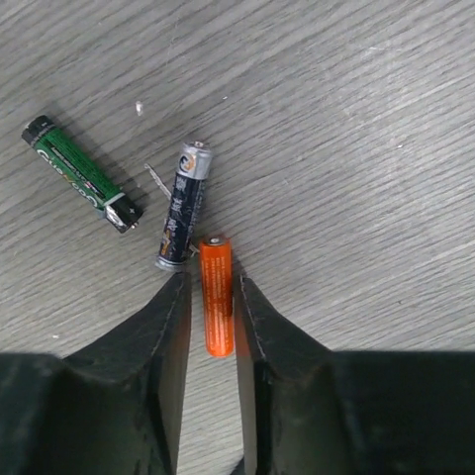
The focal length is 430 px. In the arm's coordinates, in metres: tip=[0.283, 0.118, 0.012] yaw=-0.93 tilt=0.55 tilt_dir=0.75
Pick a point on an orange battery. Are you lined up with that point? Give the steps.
Orange battery: at (216, 307)
Where the gripper would land: (211, 287)
Offset right in the picture ≈ 0.002 m
Offset up in the picture ≈ -0.006 m
Picture right, in the arm's axes = (cos(yaw), sin(yaw)) = (cos(-0.93), sin(-0.93)) = (0.598, -0.802)
Picture up, in the arm's axes = (-sin(yaw), cos(yaw)) = (0.802, 0.598)
Move = offset right × picture right + offset up × picture up = 0.002 × (0.598, -0.802) + (-0.006) × (0.802, 0.598) = (-0.004, -0.005) m
New position = tip + move = (0.283, 0.118) + (-0.004, -0.005) = (0.279, 0.113) m
Length of the move = √((-0.004)² + (-0.005)²) = 0.006 m
Lined up (within 0.02 m)? 0.006 < 0.02, so yes
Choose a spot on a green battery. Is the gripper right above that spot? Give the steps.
Green battery: at (80, 173)
Where the gripper would land: (211, 287)
Offset right in the picture ≈ -0.040 m
Offset up in the picture ≈ 0.041 m
Picture right, in the arm's axes = (cos(yaw), sin(yaw)) = (cos(-0.93), sin(-0.93)) = (0.598, -0.802)
Picture up, in the arm's axes = (-sin(yaw), cos(yaw)) = (0.802, 0.598)
Move = offset right × picture right + offset up × picture up = -0.040 × (0.598, -0.802) + 0.041 × (0.802, 0.598) = (0.009, 0.057) m
New position = tip + move = (0.283, 0.118) + (0.009, 0.057) = (0.292, 0.175) m
Length of the move = √(0.009² + 0.057²) = 0.058 m
Lined up (within 0.02 m)? 0.058 ≥ 0.02, so no
